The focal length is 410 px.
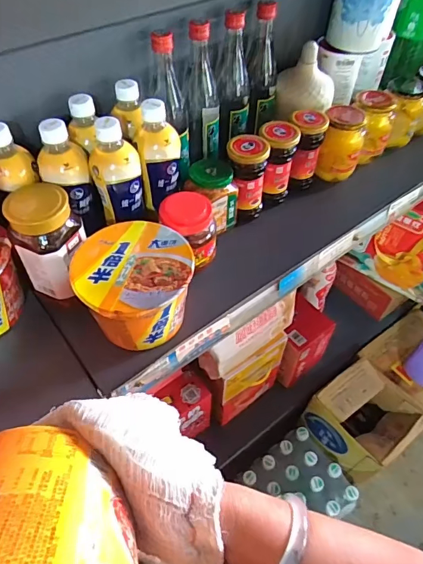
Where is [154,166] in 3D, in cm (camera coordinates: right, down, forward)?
(-7.6, -15.4, 54.9)

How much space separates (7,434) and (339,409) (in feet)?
2.963

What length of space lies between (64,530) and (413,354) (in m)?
1.039

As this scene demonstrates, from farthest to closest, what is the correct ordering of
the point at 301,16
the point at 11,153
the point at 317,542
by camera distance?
the point at 301,16, the point at 11,153, the point at 317,542

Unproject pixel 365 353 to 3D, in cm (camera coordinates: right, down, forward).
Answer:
(42.3, 19.5, 113.2)

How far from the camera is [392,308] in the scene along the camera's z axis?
3.722ft

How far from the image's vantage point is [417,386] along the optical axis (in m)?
1.013

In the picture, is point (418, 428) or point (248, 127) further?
point (418, 428)

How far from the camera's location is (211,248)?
1.896ft

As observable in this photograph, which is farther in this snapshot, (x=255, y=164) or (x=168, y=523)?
(x=255, y=164)

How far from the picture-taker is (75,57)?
0.506 meters

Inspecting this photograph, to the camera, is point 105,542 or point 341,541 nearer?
point 105,542

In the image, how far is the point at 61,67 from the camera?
1.648ft

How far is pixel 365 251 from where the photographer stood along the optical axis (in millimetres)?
1087

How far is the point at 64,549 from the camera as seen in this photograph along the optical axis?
0.608 feet

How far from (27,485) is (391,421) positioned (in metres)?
0.976

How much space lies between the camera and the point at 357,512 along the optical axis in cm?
115.5

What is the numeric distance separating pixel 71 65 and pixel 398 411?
3.296 ft

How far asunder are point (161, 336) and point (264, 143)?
0.311 m

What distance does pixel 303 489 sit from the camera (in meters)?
0.987

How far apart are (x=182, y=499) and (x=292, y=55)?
28.16 inches

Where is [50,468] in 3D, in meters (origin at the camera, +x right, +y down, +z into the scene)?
(-0.087, 0.101, 0.224)

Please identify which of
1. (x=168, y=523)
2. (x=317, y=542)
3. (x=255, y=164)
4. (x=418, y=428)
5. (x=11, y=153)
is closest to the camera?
(x=168, y=523)
